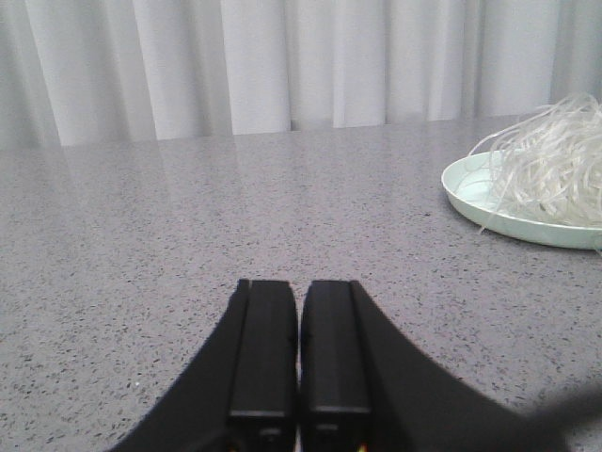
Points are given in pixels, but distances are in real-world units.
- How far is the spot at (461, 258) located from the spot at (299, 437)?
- roughly 252 millimeters
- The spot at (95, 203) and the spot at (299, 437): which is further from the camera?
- the spot at (95, 203)
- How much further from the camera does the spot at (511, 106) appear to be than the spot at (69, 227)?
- roughly 286 millimeters
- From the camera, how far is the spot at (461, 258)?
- roughly 316 millimeters
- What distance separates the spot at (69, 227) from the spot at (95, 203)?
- roughly 59 millimeters
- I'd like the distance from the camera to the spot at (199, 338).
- roughly 257 millimeters
